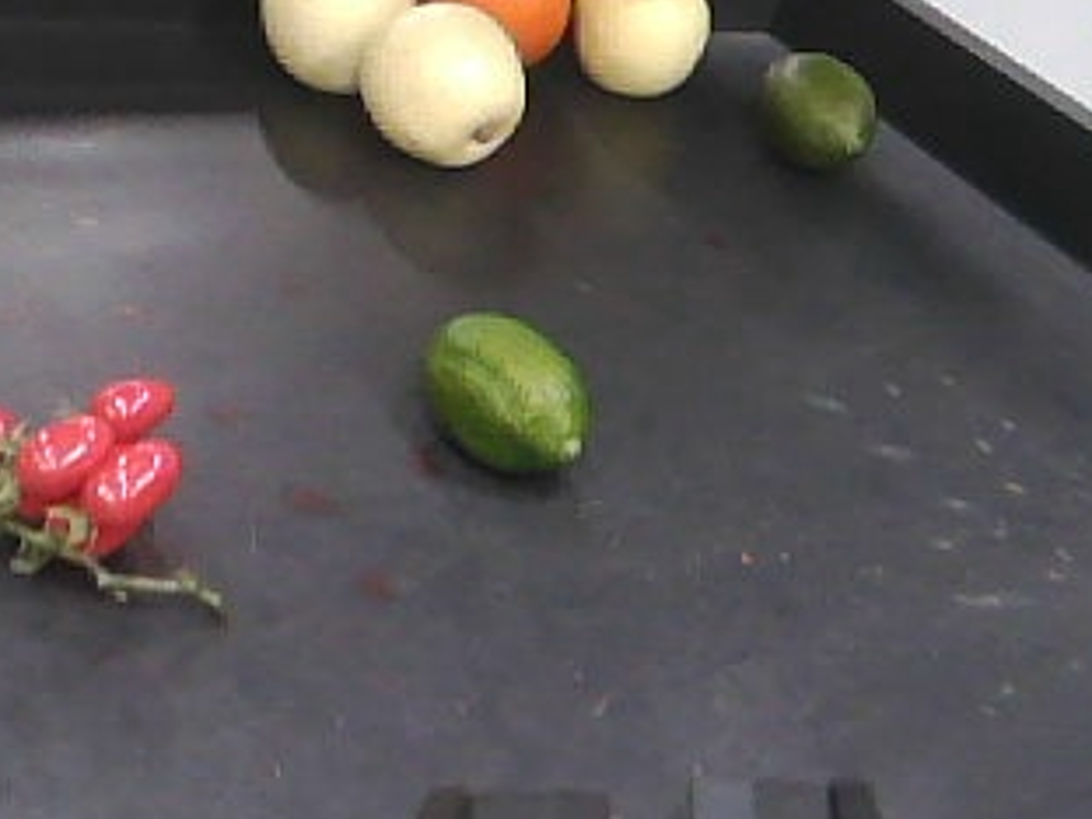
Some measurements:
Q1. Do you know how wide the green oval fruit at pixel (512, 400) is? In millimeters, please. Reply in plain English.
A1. The width across the green oval fruit at pixel (512, 400) works out to 54 mm.

